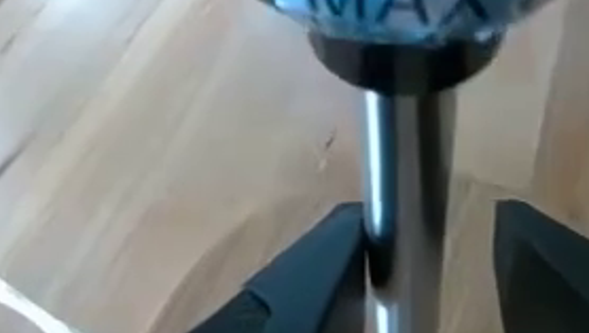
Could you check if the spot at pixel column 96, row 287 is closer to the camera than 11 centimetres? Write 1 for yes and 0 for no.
0
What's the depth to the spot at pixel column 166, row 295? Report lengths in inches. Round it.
9 inches
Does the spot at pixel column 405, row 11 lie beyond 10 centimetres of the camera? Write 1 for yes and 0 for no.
0
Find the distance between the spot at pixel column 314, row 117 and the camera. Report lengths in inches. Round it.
10 inches
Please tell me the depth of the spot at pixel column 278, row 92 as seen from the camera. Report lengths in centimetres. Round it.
27 centimetres
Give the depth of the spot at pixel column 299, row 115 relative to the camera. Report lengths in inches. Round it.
10 inches
